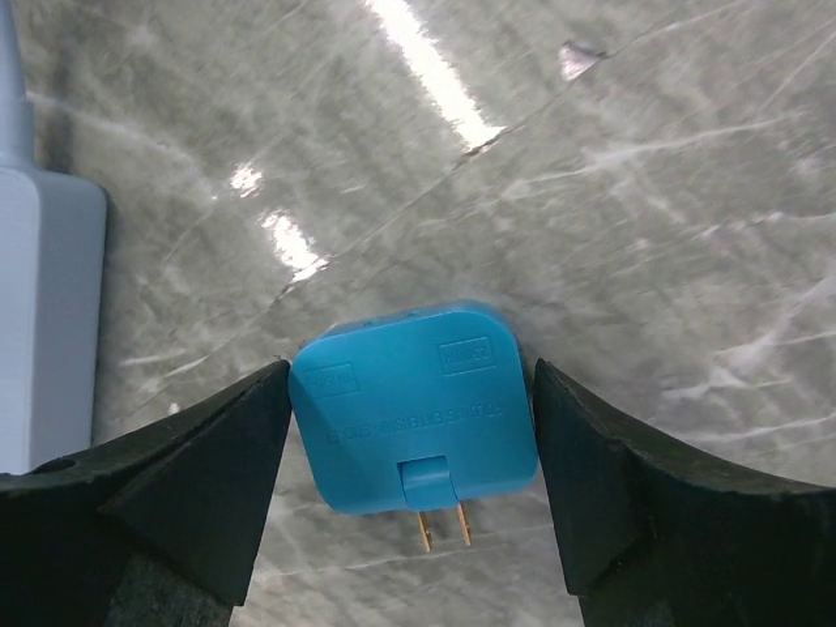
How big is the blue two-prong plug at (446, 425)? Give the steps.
True size ~ 6.3 cm
Endpoints: (306, 454), (531, 409)
Apparent size = sqrt((531 - 306)**2 + (454 - 409)**2) = 229 px
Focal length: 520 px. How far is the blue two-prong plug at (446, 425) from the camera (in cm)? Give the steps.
Depth = focal length * true size / apparent size = 520 * 6.3 / 229 = 14.3 cm
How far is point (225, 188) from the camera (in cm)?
15.1
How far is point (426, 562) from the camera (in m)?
0.168
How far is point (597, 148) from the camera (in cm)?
13.7
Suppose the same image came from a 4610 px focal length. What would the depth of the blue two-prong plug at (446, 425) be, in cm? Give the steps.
Depth = focal length * true size / apparent size = 4610 * 6.3 / 229 = 126.8 cm
